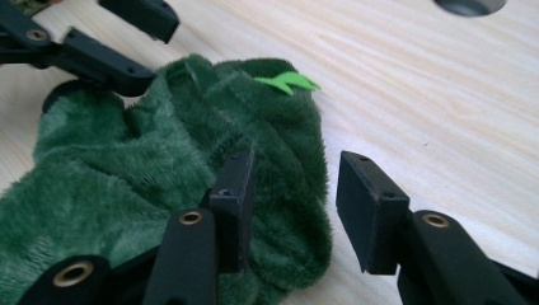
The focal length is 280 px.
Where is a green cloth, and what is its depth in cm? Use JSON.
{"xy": [130, 162], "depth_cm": 12.6}
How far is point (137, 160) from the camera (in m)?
0.127
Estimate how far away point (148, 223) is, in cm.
9.4
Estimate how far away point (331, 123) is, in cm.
16.6
